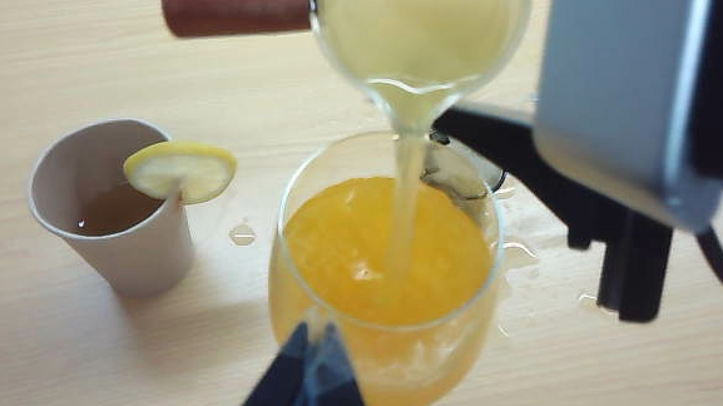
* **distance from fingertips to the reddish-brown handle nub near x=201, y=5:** 11.1 cm
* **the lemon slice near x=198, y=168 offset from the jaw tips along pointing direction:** 17.4 cm
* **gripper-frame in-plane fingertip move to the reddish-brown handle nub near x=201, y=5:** 4.2 cm to the left and 2.7 cm up
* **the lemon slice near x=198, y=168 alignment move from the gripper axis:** 7.8 cm to the left and 8.2 cm down
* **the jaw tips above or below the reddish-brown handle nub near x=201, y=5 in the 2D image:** below
